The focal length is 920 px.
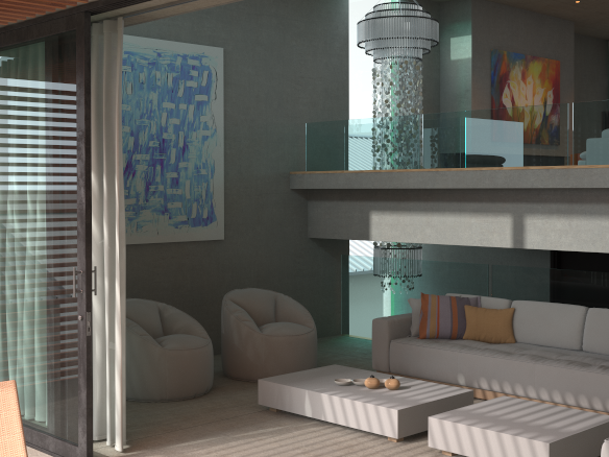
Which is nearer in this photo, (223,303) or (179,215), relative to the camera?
(223,303)

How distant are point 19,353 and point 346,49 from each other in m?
6.13

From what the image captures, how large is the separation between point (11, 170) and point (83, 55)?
1.24 metres

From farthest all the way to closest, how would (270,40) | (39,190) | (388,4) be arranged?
(388,4), (270,40), (39,190)

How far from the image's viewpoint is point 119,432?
244 inches

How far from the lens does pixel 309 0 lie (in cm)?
1073

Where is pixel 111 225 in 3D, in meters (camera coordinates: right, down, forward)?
(-1.32, -0.02, 6.28)

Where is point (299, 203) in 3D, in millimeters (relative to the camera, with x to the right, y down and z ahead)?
(-55, -287, 10715)

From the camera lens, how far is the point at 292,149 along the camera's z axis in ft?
34.8

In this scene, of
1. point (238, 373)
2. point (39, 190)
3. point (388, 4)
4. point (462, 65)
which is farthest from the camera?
point (462, 65)

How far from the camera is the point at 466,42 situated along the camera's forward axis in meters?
12.2

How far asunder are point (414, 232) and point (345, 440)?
359 centimetres

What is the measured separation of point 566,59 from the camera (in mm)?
13885

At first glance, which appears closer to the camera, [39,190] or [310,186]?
[39,190]

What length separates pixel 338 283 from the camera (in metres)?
11.2

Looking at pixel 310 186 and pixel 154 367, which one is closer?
pixel 154 367

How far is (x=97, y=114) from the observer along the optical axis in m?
6.35

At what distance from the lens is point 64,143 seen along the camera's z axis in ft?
19.8

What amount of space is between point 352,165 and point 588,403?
13.3 ft

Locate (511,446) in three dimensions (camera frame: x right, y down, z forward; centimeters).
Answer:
(128, 134, 576)

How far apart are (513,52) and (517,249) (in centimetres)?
341

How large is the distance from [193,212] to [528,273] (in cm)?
347

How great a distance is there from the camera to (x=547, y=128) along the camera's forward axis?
8461 millimetres
